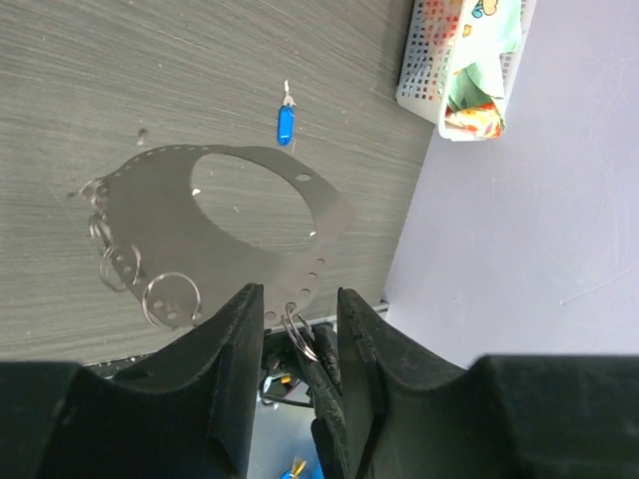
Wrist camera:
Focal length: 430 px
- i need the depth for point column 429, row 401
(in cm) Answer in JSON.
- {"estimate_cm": 4.6}
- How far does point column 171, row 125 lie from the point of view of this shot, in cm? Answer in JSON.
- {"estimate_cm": 41.6}
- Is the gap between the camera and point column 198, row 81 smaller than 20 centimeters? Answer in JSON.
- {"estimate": false}
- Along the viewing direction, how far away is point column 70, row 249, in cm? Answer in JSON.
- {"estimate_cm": 37.7}
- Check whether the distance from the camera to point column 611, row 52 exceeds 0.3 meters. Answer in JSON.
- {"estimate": true}
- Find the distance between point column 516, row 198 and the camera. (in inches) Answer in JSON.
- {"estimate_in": 31.1}
